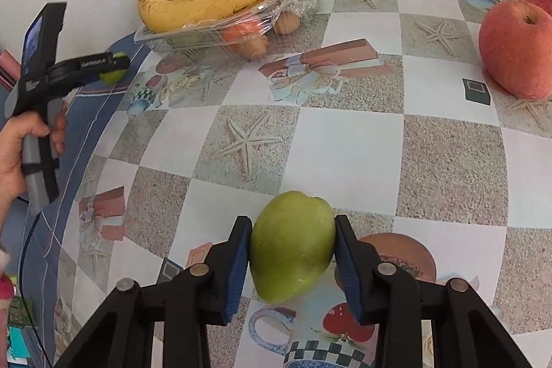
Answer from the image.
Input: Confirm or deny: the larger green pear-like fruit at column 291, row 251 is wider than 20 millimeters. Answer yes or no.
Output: yes
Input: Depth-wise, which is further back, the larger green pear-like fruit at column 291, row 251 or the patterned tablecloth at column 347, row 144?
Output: patterned tablecloth
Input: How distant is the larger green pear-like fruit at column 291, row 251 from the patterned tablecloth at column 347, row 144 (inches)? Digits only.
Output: 3.0
